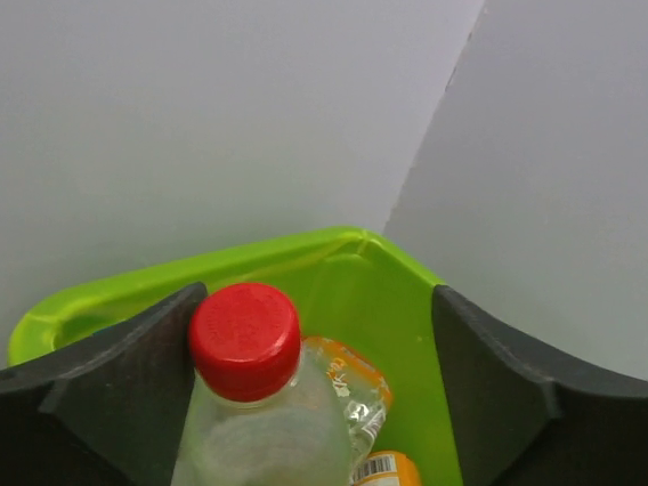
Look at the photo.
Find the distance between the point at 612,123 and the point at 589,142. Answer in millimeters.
22
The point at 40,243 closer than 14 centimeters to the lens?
no
